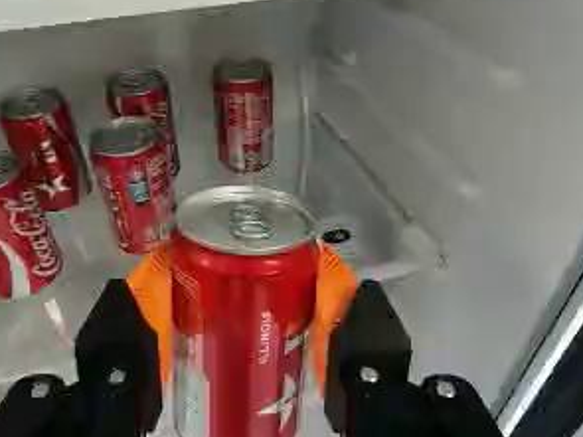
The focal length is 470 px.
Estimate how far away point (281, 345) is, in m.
0.18
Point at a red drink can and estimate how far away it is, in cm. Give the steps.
Location: (240, 80)
Edges: (216, 115), (271, 115)
Size in the image = 271 - 216 = 55 px
Real size ≈ 5.9 cm
Depth = focal length × real size / size in the image = 470 × 5.9 / 55 = 50.4 cm
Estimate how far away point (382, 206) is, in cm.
42.9
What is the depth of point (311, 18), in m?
0.51
